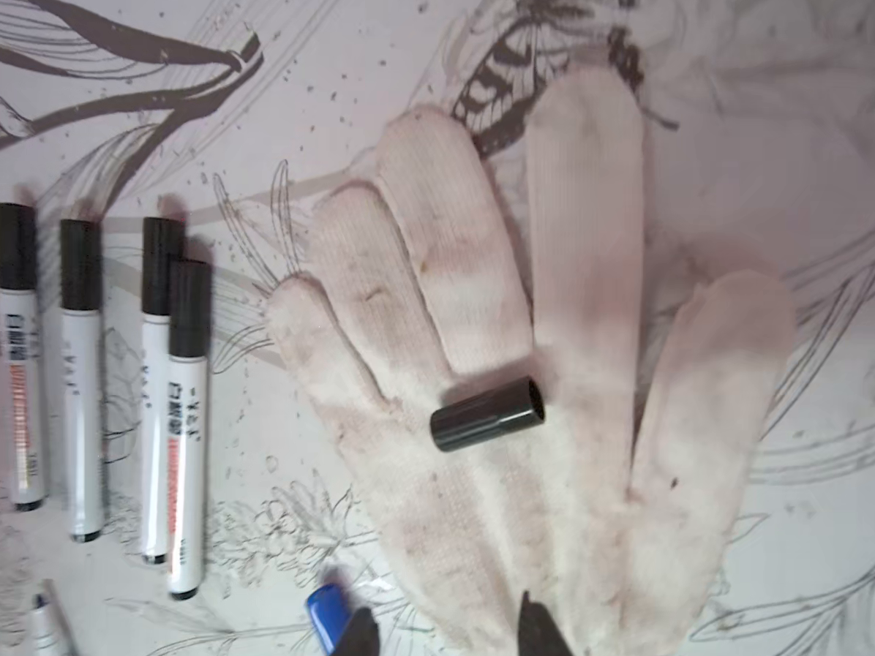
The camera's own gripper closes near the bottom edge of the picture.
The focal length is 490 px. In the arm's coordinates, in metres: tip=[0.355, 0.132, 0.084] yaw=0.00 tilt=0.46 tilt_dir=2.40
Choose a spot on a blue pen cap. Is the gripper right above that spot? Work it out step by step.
Blue pen cap: pixel (329, 611)
Going straight down, the gripper lands at: (522, 492)
Gap right in the picture ≈ -0.077 m
Gap up in the picture ≈ -0.060 m
Picture right, in the arm's axes = (cos(yaw), sin(yaw)) = (cos(0.00), sin(0.00)) = (1.000, 0.000)
Picture up, in the arm's axes = (-sin(yaw), cos(yaw)) = (0.000, 1.000)
Move = gap right * picture right + gap up * picture up = -0.077 * (1.000, 0.000) + (-0.060) * (0.000, 1.000) = (-0.077, -0.060) m
Target = tip + move = (0.355, 0.132) + (-0.077, -0.060) = (0.278, 0.072) m
Length of the move = sqrt((-0.077)^2 + (-0.060)^2) = 0.098 m
Lined up (within 0.02 m)? 0.098 >= 0.02, so no
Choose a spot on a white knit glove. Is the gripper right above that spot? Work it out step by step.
White knit glove: pixel (578, 516)
Going straight down, the gripper lands at: (522, 492)
Gap right in the picture ≈ 0.017 m
Gap up in the picture ≈ -0.005 m
Picture right, in the arm's axes = (cos(yaw), sin(yaw)) = (cos(0.00), sin(0.00)) = (1.000, 0.000)
Picture up, in the arm's axes = (-sin(yaw), cos(yaw)) = (0.000, 1.000)
Move = gap right * picture right + gap up * picture up = 0.017 * (1.000, 0.000) + (-0.005) * (0.000, 1.000) = (0.017, -0.005) m
Target = tip + move = (0.355, 0.132) + (0.017, -0.005) = (0.372, 0.127) m
Length of the move = sqrt(0.017^2 + (-0.005)^2) = 0.018 m
Lined up (within 0.02 m)? 0.018 < 0.02, so yes
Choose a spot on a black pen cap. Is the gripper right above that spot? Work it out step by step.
Black pen cap: pixel (188, 272)
Going straight down, the gripper lands at: (522, 492)
Gap right in the picture ≈ -0.128 m
Gap up in the picture ≈ 0.065 m
Picture right, in the arm's axes = (cos(yaw), sin(yaw)) = (cos(0.00), sin(0.00)) = (1.000, 0.000)
Picture up, in the arm's axes = (-sin(yaw), cos(yaw)) = (0.000, 1.000)
Move = gap right * picture right + gap up * picture up = -0.128 * (1.000, 0.000) + 0.065 * (0.000, 1.000) = (-0.128, 0.065) m
Target = tip + move = (0.355, 0.132) + (-0.128, 0.065) = (0.227, 0.197) m
Length of the move = sqrt((-0.128)^2 + 0.065^2) = 0.144 m
Lined up (within 0.02 m)? 0.144 >= 0.02, so no
